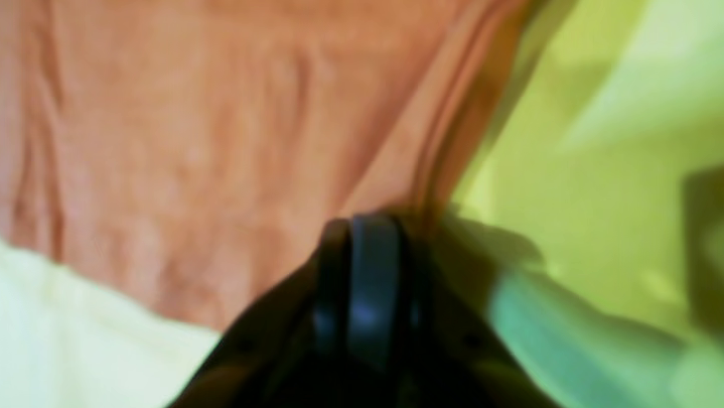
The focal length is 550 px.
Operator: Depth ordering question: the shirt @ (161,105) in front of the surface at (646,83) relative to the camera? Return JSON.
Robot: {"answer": false}
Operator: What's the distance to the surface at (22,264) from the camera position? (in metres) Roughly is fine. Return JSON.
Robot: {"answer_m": 0.22}
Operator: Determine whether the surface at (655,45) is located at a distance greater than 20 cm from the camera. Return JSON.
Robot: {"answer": false}
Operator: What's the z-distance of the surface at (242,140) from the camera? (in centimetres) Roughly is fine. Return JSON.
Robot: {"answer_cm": 15}
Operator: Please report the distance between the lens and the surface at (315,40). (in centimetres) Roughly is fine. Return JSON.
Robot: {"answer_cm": 14}
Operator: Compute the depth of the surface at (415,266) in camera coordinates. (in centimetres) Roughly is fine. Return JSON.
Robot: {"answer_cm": 10}
